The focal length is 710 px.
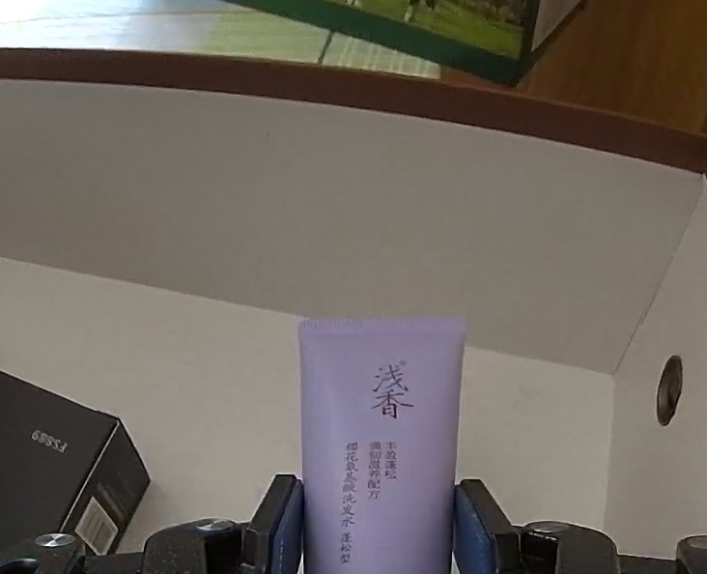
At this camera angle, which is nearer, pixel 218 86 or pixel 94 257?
pixel 218 86

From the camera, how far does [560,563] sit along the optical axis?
8.3 centimetres

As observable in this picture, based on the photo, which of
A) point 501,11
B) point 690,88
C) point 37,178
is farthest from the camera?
point 690,88

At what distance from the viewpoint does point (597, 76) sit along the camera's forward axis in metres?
0.584

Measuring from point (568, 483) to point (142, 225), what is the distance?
0.585 ft

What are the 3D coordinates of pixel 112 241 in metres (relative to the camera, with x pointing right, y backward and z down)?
(-0.094, -0.272, -0.018)

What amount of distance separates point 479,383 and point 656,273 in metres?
0.079

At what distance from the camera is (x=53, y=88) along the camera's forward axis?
0.702 ft

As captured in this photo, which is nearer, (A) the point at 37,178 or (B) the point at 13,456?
(B) the point at 13,456

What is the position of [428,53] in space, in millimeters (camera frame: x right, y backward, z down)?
(41, -390, -131)

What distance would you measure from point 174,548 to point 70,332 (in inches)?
8.31

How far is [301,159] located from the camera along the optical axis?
8.49 inches

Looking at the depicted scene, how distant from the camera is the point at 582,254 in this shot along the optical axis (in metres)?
0.216

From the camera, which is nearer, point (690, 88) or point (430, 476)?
point (430, 476)

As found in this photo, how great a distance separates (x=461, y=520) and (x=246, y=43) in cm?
35.8

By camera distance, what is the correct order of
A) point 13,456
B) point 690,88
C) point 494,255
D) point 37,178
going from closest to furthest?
point 13,456 → point 494,255 → point 37,178 → point 690,88

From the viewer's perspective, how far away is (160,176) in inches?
9.30

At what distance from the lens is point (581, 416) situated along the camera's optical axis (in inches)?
9.84

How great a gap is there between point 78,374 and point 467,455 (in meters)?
0.150

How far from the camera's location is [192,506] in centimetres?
23.2

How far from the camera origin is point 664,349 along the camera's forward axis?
199mm

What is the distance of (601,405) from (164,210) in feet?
0.565

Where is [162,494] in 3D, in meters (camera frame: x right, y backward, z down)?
(-0.066, -0.235, 0.070)
